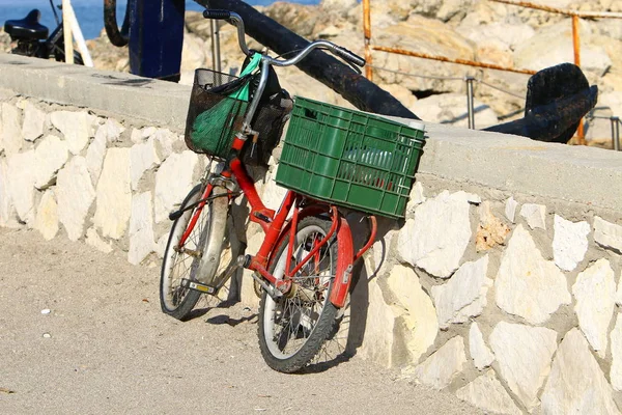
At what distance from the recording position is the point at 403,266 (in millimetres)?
6759

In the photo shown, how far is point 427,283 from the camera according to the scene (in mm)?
6634

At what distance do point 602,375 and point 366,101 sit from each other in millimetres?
3873

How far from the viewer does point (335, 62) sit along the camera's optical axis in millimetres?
9553

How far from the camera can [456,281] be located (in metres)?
6.41

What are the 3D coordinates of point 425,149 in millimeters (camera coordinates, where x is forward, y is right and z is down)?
(6616, 449, -226)

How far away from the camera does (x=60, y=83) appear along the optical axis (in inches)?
378

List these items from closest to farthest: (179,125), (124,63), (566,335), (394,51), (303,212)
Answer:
1. (566,335)
2. (303,212)
3. (179,125)
4. (394,51)
5. (124,63)

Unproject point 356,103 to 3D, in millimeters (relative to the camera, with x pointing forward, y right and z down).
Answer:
(9355, 250, -578)

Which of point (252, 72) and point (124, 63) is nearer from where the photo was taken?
point (252, 72)

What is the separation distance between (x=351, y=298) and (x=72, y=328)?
1.44 meters

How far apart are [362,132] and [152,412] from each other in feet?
4.23

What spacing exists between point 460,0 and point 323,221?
57.2ft

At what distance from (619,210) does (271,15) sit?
736 inches

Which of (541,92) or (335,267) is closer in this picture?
(335,267)

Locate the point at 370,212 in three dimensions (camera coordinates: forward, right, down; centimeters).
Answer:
(645, 23, 2)

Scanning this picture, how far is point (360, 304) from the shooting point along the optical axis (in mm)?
7034

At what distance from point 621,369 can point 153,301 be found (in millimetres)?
3382

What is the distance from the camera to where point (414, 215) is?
6663 millimetres

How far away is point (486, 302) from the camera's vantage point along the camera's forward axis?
6221 millimetres

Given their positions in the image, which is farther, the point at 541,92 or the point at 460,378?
the point at 541,92

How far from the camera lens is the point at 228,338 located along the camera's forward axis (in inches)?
295

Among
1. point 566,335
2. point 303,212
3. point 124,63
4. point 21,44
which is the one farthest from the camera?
point 124,63
